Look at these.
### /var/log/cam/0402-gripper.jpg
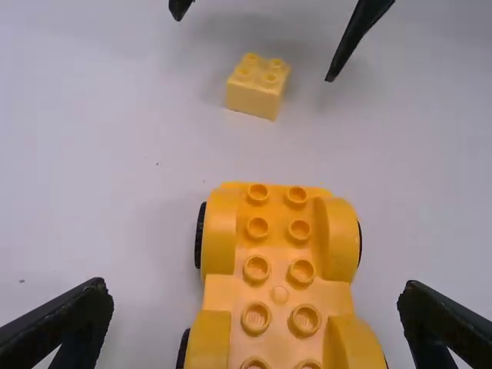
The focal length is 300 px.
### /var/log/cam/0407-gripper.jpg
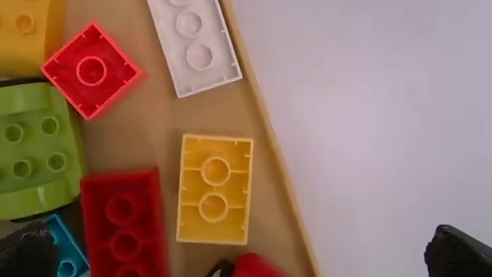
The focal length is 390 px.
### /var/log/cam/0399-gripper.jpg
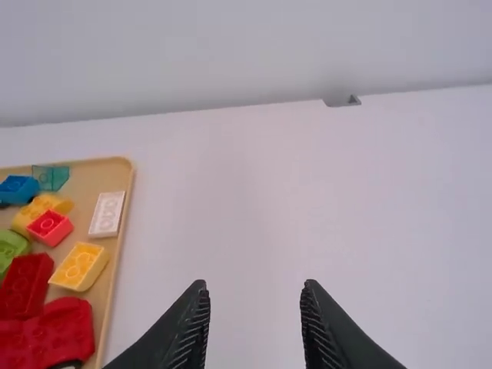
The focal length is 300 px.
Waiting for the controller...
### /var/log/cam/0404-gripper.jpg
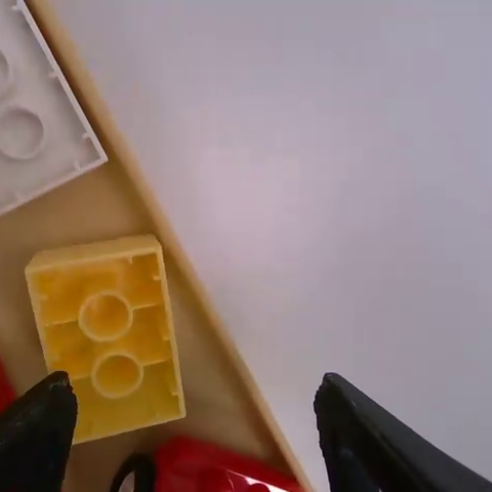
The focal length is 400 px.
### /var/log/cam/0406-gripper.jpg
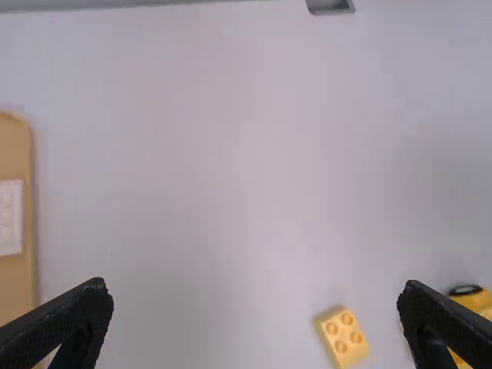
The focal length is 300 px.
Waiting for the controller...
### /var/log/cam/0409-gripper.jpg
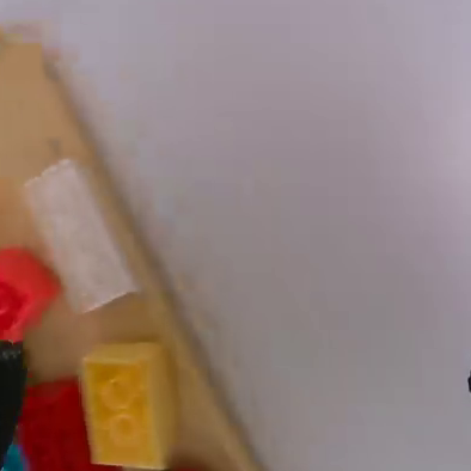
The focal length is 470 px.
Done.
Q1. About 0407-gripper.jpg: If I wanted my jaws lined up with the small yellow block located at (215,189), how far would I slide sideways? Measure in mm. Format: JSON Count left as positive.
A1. {"left_mm": 11}

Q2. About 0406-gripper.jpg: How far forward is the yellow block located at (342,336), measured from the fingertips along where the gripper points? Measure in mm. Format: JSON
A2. {"result_mm": 105}

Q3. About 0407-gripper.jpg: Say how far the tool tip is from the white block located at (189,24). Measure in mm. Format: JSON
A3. {"result_mm": 118}

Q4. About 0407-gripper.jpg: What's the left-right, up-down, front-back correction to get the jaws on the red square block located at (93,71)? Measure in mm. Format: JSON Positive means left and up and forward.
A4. {"left_mm": 65, "up_mm": 11, "forward_mm": 91}

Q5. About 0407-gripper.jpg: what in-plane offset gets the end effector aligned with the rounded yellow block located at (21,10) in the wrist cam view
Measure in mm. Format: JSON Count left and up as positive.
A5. {"left_mm": 98, "up_mm": 36}

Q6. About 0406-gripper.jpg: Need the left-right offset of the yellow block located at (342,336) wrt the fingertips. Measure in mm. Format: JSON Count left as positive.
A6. {"left_mm": -77}

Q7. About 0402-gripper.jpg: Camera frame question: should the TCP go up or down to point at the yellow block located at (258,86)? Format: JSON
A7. {"result": "up"}

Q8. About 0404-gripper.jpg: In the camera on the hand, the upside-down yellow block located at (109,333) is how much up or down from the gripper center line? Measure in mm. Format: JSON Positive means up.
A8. {"up_mm": 8}

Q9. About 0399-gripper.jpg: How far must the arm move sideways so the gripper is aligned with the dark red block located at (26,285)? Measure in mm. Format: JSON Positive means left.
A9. {"left_mm": 216}

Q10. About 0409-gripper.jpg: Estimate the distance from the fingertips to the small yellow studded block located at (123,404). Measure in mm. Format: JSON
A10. {"result_mm": 122}

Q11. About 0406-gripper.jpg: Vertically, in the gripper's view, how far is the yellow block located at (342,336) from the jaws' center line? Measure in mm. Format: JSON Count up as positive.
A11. {"up_mm": -157}

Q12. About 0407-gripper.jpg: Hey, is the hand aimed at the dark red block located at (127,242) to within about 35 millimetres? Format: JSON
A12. {"result": false}

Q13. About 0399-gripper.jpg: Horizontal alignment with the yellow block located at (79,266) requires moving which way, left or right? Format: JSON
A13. {"result": "left"}

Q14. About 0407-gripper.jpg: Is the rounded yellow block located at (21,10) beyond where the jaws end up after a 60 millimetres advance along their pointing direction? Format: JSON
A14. {"result": true}

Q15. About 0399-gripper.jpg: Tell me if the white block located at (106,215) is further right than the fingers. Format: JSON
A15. {"result": false}

